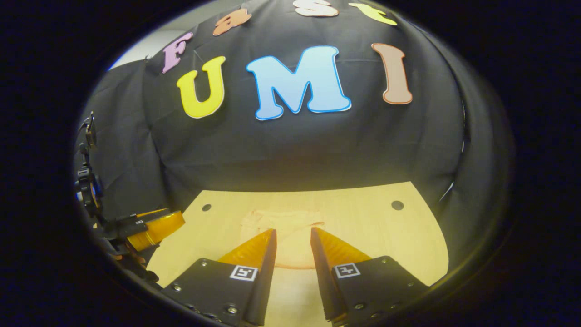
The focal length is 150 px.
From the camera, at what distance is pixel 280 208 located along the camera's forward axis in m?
0.56

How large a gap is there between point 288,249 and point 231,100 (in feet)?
2.15

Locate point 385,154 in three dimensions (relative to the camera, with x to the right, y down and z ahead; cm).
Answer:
(38.0, -6.0, 49.8)

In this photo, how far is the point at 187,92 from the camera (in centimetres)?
48.7

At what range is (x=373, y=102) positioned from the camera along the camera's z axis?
0.41 metres

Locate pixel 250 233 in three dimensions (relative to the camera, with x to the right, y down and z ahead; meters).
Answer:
(-0.138, 0.257, 0.438)

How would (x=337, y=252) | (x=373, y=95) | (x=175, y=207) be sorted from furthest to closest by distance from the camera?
1. (x=175, y=207)
2. (x=373, y=95)
3. (x=337, y=252)

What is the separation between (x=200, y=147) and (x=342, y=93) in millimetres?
698

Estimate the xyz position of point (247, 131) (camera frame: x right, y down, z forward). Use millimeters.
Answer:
(-182, -166, 568)

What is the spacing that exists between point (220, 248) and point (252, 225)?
0.526 ft

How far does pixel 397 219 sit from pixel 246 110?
733 millimetres

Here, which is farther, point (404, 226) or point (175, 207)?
point (175, 207)

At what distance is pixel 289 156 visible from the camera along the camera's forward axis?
586 mm

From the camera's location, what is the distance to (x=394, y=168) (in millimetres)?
520

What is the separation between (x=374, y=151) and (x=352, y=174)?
0.467 feet

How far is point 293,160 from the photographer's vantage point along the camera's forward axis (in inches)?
23.20

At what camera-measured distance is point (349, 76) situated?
1.246 feet

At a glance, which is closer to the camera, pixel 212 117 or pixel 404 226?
pixel 404 226

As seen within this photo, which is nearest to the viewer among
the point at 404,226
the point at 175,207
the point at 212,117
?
the point at 404,226

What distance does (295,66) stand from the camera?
409 mm

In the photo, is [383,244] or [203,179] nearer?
[383,244]

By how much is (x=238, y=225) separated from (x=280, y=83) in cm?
62.1

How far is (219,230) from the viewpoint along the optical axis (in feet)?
1.54
